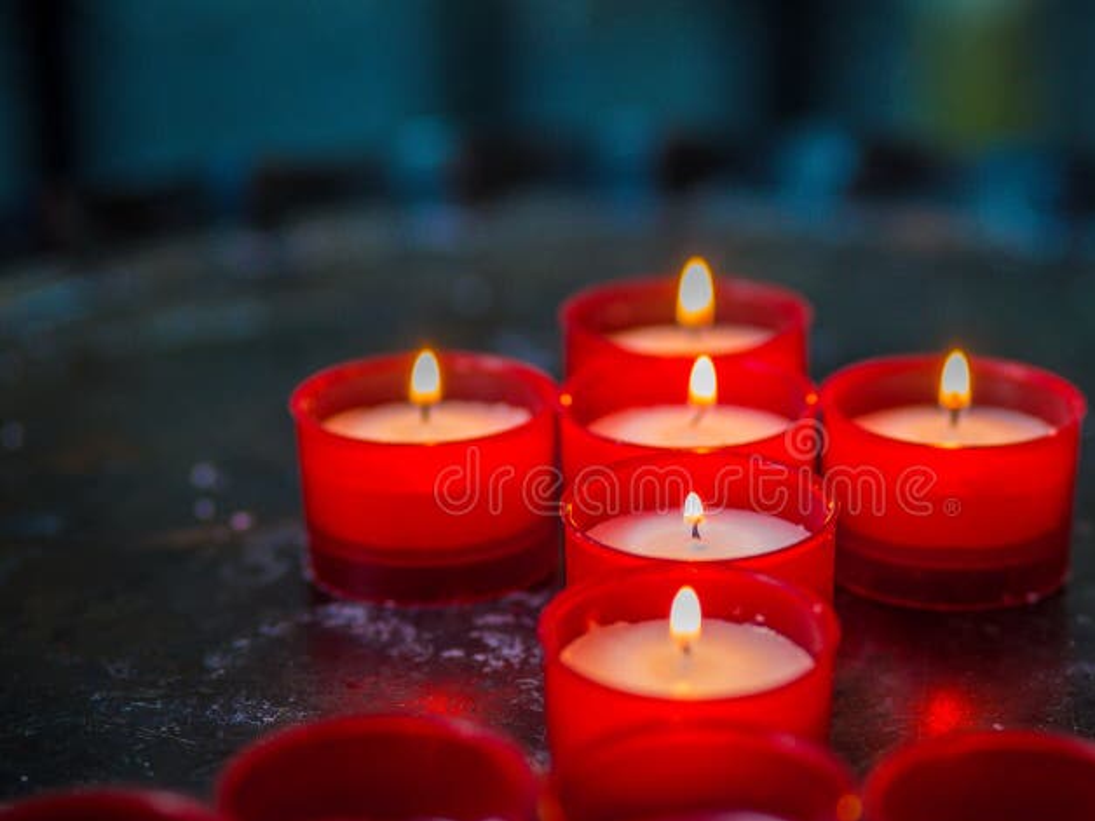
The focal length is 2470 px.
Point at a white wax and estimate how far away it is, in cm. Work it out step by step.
Position in the image: (693, 670)
Opposite edges: (562, 656), (813, 663)
Size in pixels = sqrt((813 - 562)^2 + (663 - 656)^2) = 251 px
True size: about 4.7 cm
Depth = focal length * true size / size in pixels = 2470 * 4.7 / 251 = 46.3 cm
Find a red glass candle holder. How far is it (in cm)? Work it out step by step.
Position in the image: (649, 603)
Opposite edges: (544, 663), (837, 645)
Size in pixels = sqrt((837 - 544)^2 + (663 - 645)^2) = 294 px
True size: about 5.3 cm
Depth = focal length * true size / size in pixels = 2470 * 5.3 / 294 = 44.5 cm
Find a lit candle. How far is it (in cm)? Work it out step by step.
Position in the image: (951, 478)
Opposite edges: (850, 366), (1052, 590)
Size in pixels = sqrt((1052 - 850)^2 + (590 - 366)^2) = 302 px
True size: about 6.3 cm
Depth = focal length * true size / size in pixels = 2470 * 6.3 / 302 = 51.5 cm
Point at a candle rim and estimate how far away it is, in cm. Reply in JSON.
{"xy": [1031, 746], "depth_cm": 41.4}
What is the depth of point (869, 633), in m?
0.505
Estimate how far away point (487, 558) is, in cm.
51.9
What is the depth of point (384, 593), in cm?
51.8
